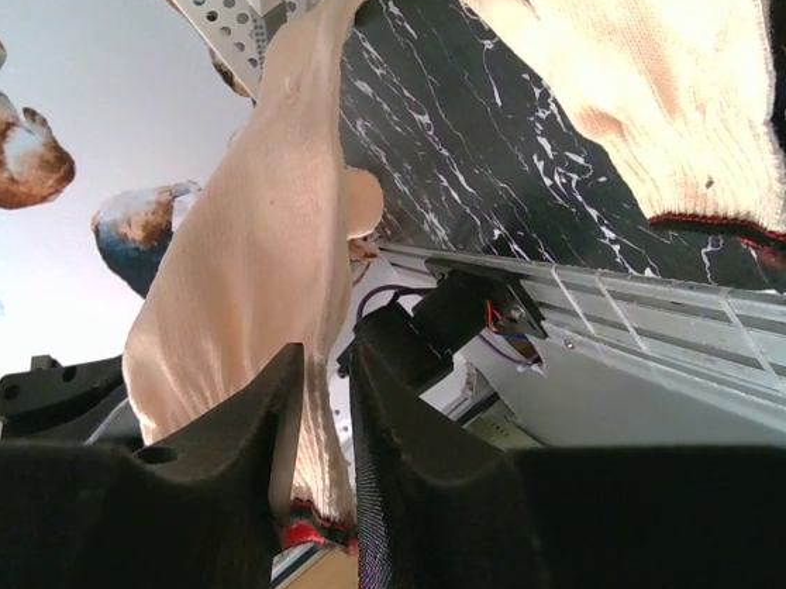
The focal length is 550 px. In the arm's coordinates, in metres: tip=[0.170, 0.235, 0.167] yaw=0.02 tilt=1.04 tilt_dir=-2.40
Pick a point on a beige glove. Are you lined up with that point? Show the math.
Beige glove: pixel (643, 31)
Spot straight below the gripper: (721, 45)
Error right in the image ≈ -0.018 m
Error up in the image ≈ -0.019 m, after correcting for the viewing angle (in raw pixels, the point is above the landing spot)
Image right, in the arm's axes = (cos(yaw), sin(yaw)) = (cos(0.02), sin(0.02)) = (1.000, 0.020)
Image up, in the arm's axes = (-sin(yaw), cos(yaw)) = (-0.020, 1.000)
Move = error right · image right + error up · image up = -0.018 · (1.000, 0.020) + (-0.019) · (-0.020, 1.000) = (-0.018, -0.019) m
Target = tip + move = (0.170, 0.235) + (-0.018, -0.019) = (0.152, 0.216) m
Length of the move = √((-0.018)² + (-0.019)²) = 0.026 m
Lined up (within 0.02 m)? 0.026 ≥ 0.02, so no
